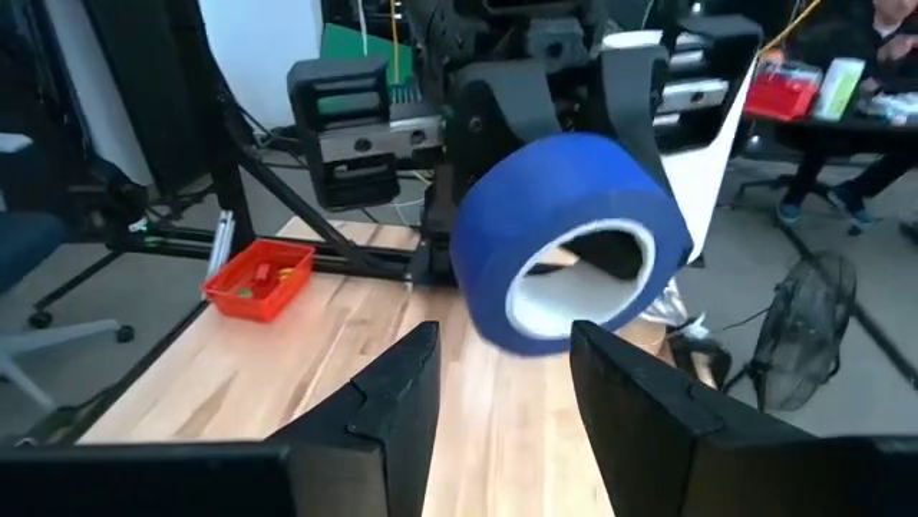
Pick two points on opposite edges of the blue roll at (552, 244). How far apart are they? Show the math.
True span: about 6.0 cm
Endpoints: (458, 282), (671, 197)
Span in pixels = sqrt((671 - 458)^2 + (282 - 197)^2) = 229 px
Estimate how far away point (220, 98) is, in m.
0.685
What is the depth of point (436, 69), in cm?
20.8
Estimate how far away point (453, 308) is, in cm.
76.6
